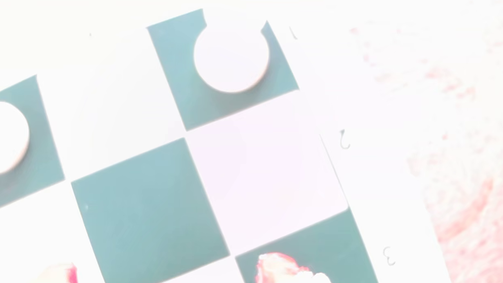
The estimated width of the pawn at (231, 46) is 2.2 cm.
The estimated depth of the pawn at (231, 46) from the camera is 14.5 cm.
